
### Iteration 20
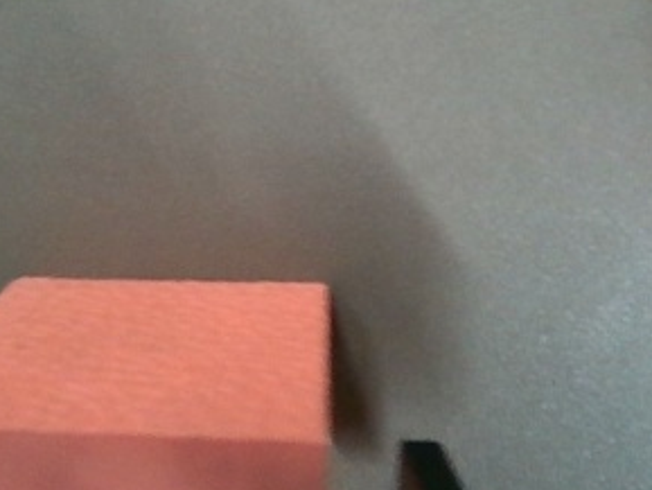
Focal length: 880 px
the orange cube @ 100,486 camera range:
10.9 cm

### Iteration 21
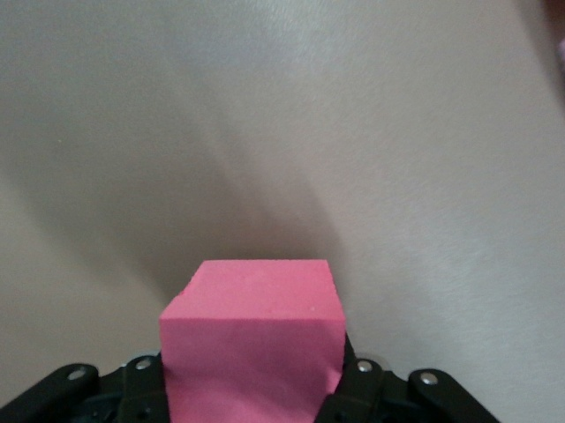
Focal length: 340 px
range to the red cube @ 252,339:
10.8 cm

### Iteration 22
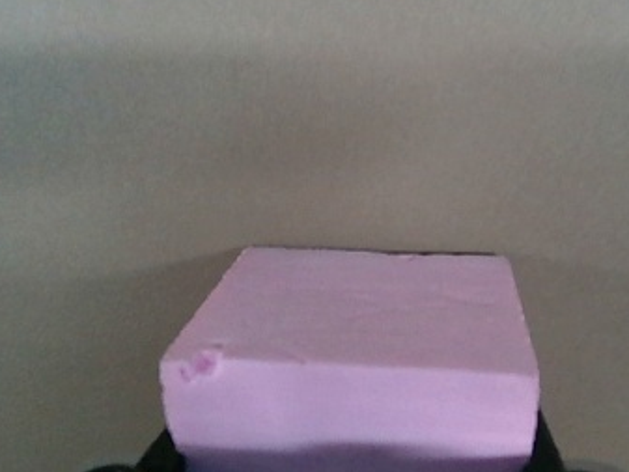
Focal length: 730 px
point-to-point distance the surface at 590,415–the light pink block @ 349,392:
9.5 cm
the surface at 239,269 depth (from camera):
15.8 cm
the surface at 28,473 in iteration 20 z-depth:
10.9 cm
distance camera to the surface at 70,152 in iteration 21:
17.4 cm

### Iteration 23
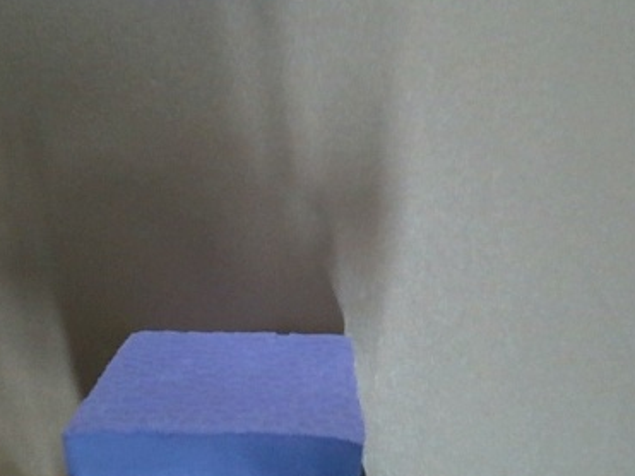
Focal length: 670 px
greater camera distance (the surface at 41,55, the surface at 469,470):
the surface at 469,470
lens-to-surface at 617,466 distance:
20.3 cm
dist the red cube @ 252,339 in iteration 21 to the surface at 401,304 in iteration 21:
9.4 cm
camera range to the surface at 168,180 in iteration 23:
16.2 cm
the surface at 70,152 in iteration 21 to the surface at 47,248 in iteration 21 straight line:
5.5 cm
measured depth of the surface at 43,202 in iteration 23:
16.1 cm
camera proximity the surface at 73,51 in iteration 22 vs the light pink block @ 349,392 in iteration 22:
the light pink block @ 349,392 in iteration 22
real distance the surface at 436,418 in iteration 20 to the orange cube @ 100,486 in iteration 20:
7.9 cm
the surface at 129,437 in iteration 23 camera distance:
11.8 cm
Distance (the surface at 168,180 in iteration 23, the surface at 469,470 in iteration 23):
12.2 cm
